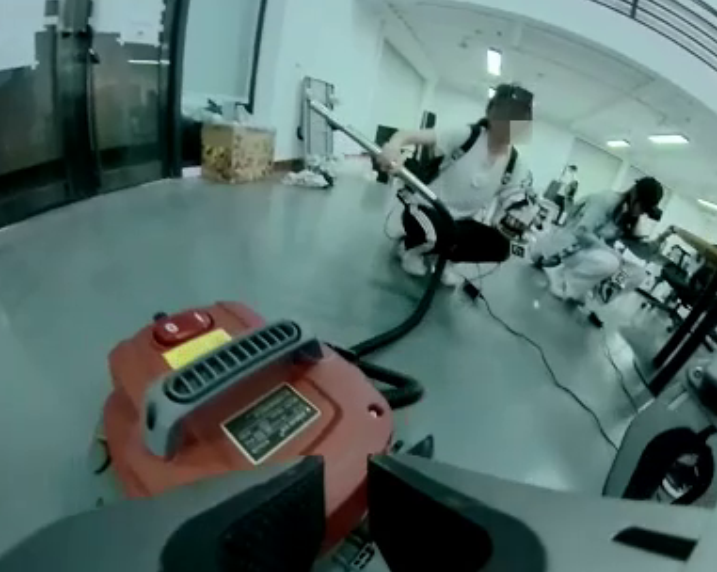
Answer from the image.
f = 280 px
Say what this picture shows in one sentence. A gripper's view of a red vacuum cleaner on an indoor floor, with two people low to the ground nearby.
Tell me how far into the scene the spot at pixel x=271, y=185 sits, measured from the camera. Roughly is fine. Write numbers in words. two hundred forty-five centimetres
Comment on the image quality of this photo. Slightly soft, with a greenish tint and wide-angle distortion.
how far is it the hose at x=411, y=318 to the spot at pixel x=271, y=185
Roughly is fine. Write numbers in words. two hundred centimetres
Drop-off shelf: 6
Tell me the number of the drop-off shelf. Shelf 6
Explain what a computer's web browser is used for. A web browser is used to find, open and view pages on the internet.
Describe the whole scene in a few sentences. A red machine with a grey carrying handle and a black hose sits on a smooth, shiny floor in front of dark gripper jaws. Behind it, one person crouches holding a metal tube, and another person is low to the floor on the right. Glass doors, a patterned box and ceiling lights are visible in the background.
